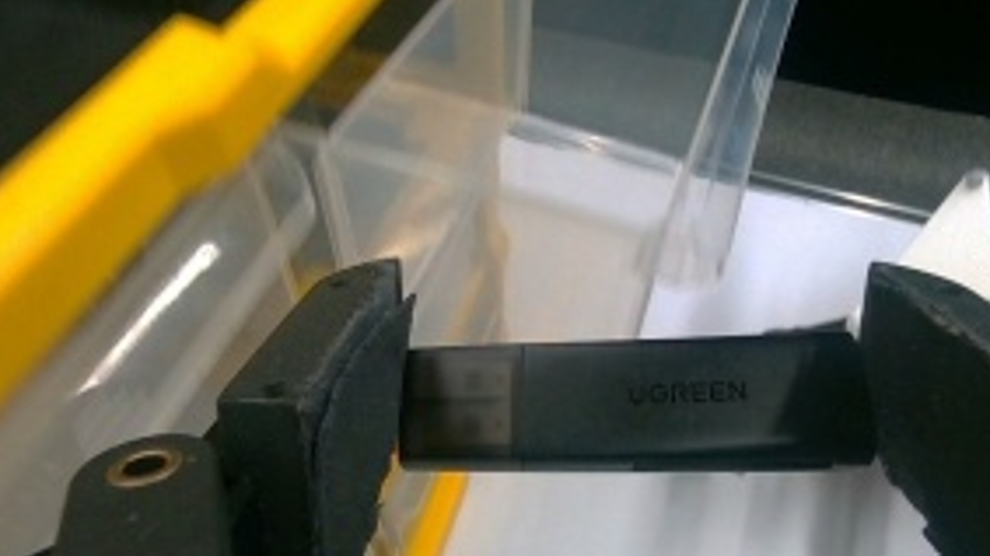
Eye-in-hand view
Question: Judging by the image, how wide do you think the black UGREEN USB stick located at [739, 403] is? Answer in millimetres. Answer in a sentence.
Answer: The black UGREEN USB stick located at [739, 403] has a width of 14 mm.

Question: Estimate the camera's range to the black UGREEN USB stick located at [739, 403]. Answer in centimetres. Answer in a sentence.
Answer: The z-distance from the camera to the black UGREEN USB stick located at [739, 403] is 8.4 cm.

